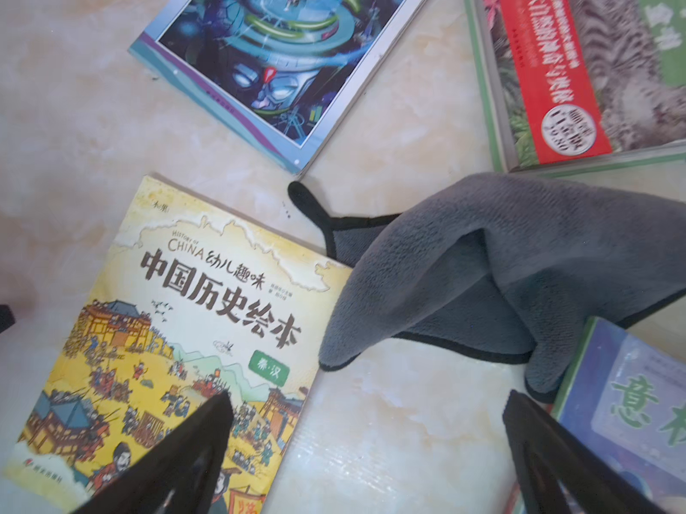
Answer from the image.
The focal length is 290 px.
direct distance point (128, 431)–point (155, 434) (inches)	0.9
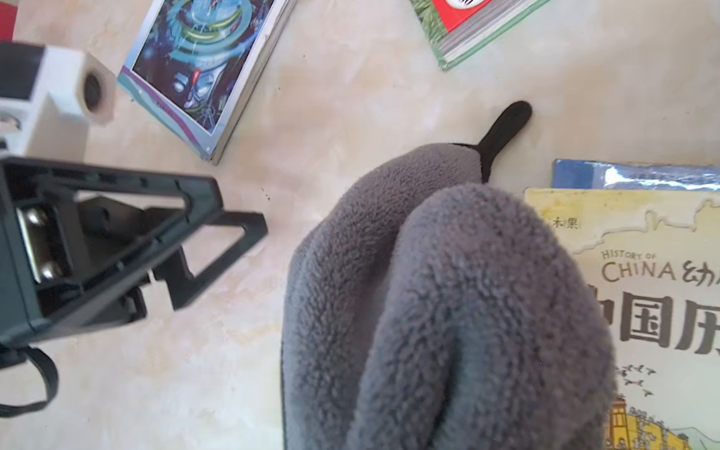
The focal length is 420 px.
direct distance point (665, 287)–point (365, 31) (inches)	10.6
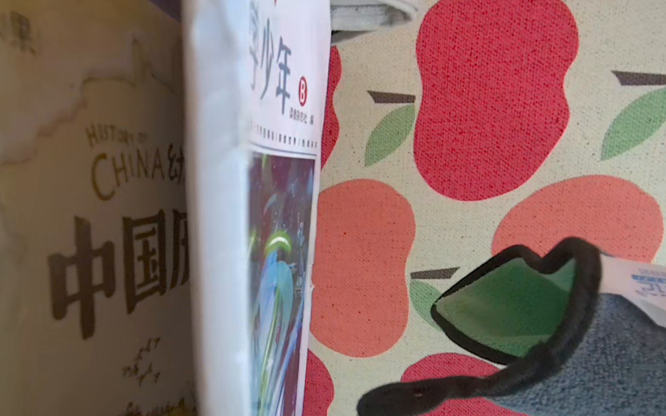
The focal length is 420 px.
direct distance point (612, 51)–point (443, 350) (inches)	11.6
